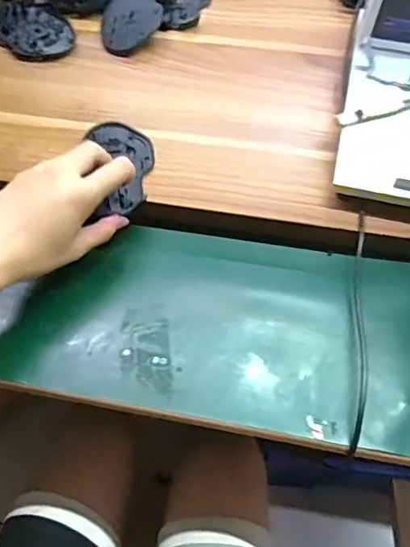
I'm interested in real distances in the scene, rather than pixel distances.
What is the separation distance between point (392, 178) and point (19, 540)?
0.479m

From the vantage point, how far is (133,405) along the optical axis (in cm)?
39.6

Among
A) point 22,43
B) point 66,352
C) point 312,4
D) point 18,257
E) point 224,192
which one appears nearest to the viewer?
point 18,257

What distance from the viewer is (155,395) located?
1.298 ft

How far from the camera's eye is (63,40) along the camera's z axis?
1.916ft

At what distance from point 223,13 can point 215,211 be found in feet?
1.030

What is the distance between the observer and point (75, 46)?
1.916 ft

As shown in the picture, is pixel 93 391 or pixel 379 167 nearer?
pixel 93 391

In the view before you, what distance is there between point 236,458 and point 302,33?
50.5cm

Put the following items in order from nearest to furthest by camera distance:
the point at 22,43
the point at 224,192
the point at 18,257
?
the point at 18,257 < the point at 224,192 < the point at 22,43

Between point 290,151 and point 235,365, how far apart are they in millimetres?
226

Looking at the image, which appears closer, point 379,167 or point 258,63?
point 379,167

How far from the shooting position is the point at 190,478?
0.545m

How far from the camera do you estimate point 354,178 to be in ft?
1.498

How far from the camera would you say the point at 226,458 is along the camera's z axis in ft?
1.833

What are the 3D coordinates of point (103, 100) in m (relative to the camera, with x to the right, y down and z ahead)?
(-0.111, -0.185, 0.547)

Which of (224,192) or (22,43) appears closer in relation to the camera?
(224,192)

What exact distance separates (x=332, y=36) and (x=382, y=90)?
147 mm

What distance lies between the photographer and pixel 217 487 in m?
0.556

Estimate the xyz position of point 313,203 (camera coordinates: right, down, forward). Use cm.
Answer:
(9.8, -6.3, 47.3)

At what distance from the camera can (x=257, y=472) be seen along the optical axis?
22.67 inches

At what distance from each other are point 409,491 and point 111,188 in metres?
0.564

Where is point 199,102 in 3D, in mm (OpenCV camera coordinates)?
(-7, -189, 573)
